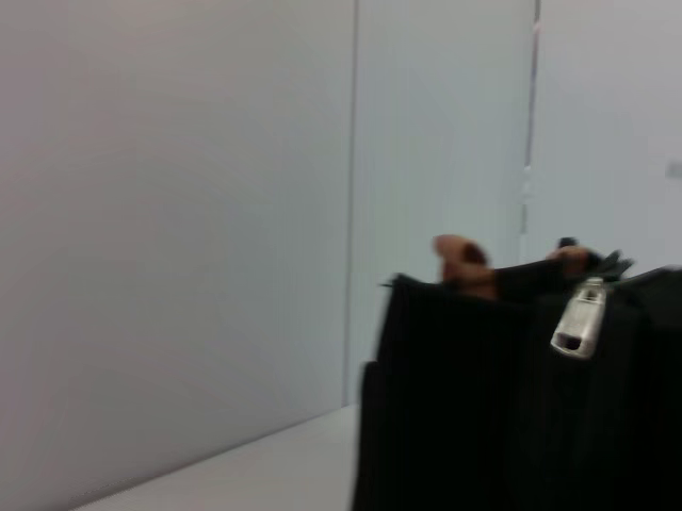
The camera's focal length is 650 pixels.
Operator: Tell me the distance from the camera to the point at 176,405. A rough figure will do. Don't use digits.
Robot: fifty-two centimetres
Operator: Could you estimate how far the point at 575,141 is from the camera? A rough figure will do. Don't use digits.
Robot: eighty-nine centimetres
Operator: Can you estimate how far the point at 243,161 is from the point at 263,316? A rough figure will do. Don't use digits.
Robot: fourteen centimetres
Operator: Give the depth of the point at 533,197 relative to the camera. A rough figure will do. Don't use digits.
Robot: ninety-four centimetres
